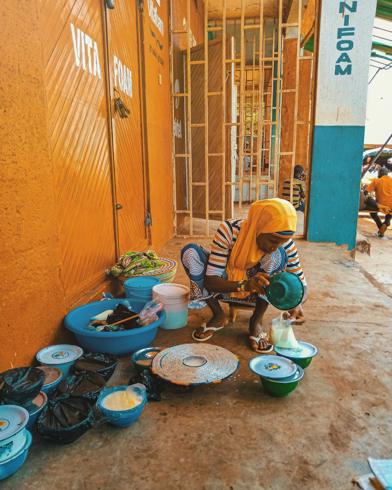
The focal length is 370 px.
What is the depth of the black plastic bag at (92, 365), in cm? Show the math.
Edges: (75, 360), (114, 371)
True size ≈ 22.4 cm
Apparent size = √((114 − 75)² + (371 − 360)²) = 41 px
Distance = focal length × true size / apparent size = 370 × 22.4 / 41 = 202.1 cm
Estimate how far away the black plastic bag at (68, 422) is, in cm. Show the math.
Edges: (37, 420), (93, 420)
True size ≈ 24.5 cm
Apparent size = 93 − 37 = 56 px
Distance = focal length × true size / apparent size = 370 × 24.5 / 56 = 161.9 cm
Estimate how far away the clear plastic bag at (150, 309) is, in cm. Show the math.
Edges: (161, 297), (141, 325)
True size ≈ 22.0 cm
Apparent size = √((161 − 141)² + (325 − 297)²) = 34 px
Distance = focal length × true size / apparent size = 370 × 22.0 / 34 = 239.4 cm
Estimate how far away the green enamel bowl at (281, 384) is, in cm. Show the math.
Edges: (262, 385), (303, 372)
True size ≈ 22.3 cm
Apparent size = √((303 − 262)² + (385 − 372)²) = 43 px
Distance = focal length × true size / apparent size = 370 × 22.3 / 43 = 191.9 cm
